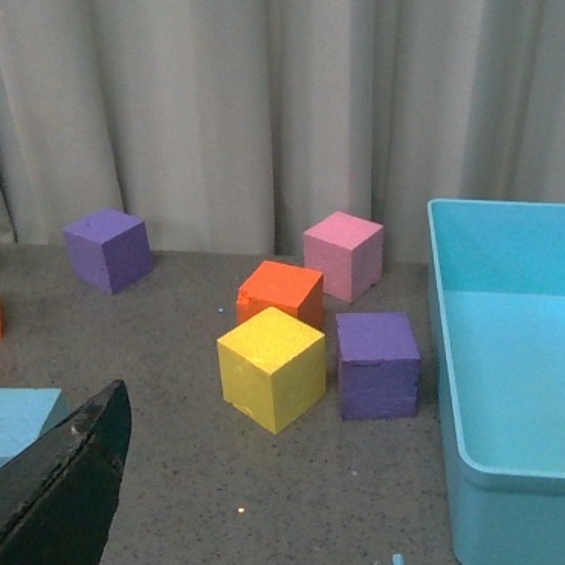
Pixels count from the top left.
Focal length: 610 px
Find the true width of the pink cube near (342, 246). 8.1 cm
